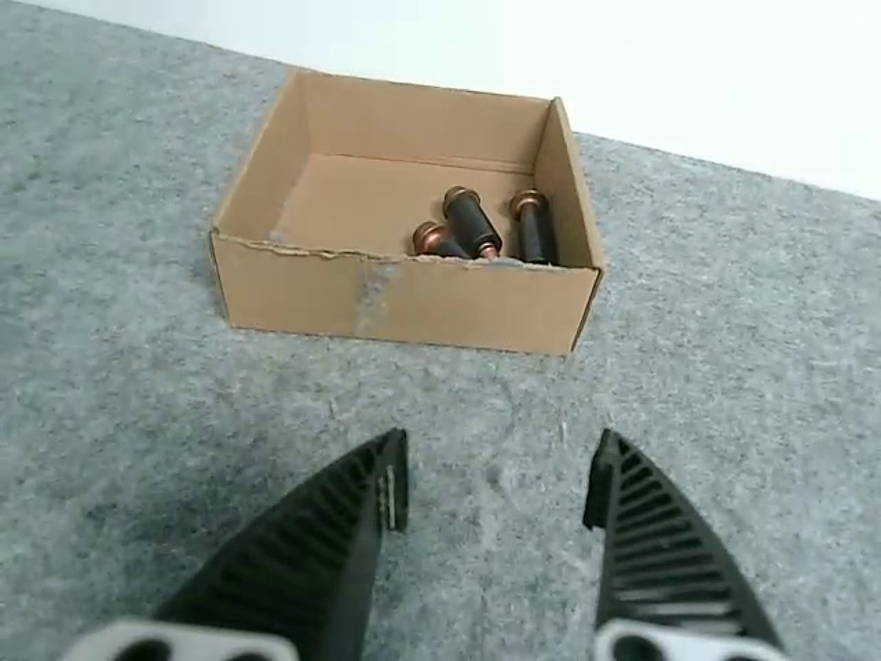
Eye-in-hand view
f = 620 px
Side to side, the width of the box at <401, 295> is about 0.150 m.
